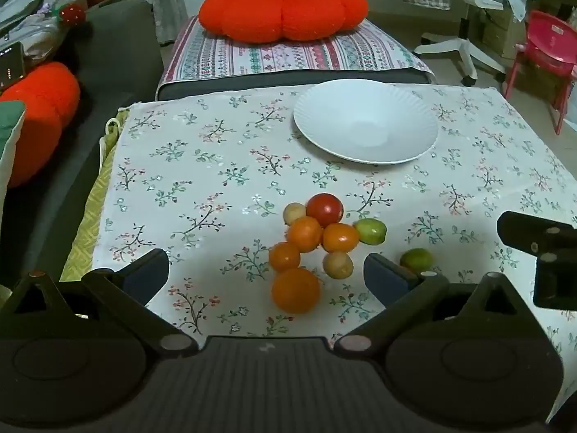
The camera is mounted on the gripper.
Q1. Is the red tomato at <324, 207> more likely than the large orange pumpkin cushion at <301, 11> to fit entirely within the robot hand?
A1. yes

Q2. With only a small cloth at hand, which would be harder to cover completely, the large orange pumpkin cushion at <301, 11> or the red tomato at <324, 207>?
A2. the large orange pumpkin cushion

